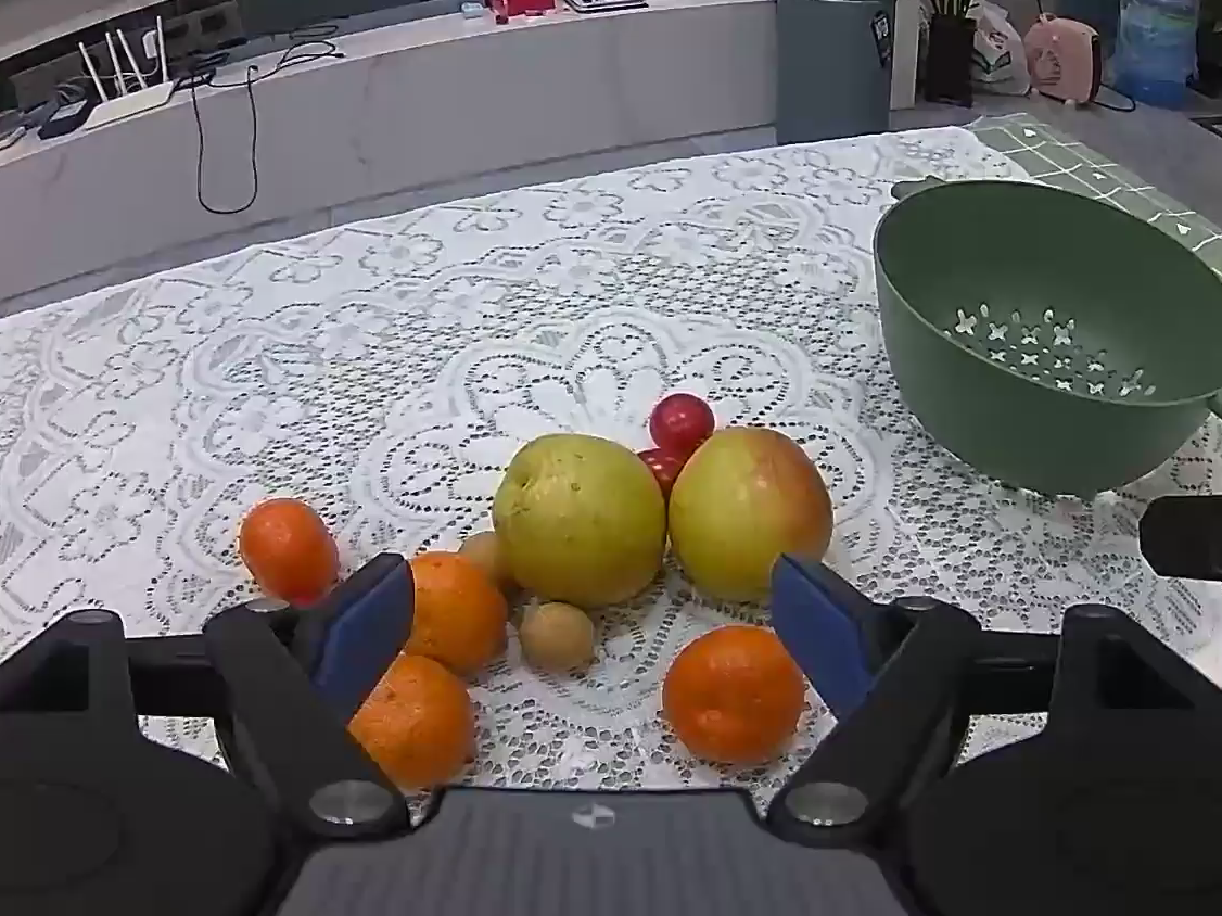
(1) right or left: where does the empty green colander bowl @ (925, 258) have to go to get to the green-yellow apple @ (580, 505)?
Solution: Left.
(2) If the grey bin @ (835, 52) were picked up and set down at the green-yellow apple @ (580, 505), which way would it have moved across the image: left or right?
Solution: Left.
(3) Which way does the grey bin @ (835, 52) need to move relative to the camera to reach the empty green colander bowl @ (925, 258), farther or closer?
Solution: Closer.
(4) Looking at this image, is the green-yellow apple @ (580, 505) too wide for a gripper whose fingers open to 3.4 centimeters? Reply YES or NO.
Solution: YES.
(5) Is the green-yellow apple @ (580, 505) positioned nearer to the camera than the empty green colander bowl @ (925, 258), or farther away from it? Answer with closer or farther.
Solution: Closer.
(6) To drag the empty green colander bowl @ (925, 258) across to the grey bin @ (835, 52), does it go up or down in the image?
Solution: Up.
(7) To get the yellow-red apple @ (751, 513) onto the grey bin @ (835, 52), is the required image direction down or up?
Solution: Up.
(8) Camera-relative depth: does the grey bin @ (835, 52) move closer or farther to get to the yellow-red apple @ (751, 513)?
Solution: Closer.
